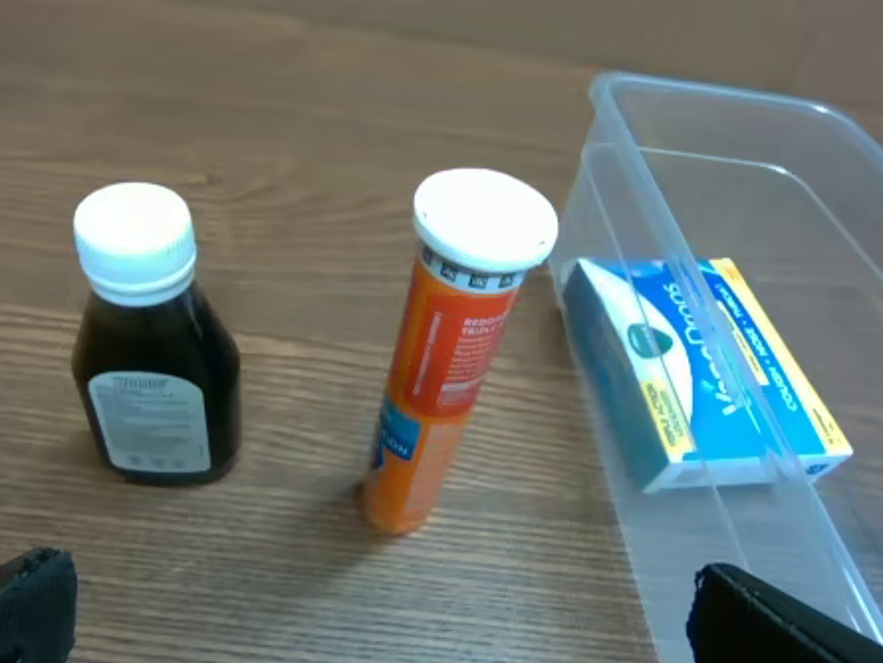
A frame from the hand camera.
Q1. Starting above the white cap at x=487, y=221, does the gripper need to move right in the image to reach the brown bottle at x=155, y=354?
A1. no

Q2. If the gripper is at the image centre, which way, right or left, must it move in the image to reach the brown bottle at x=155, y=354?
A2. left

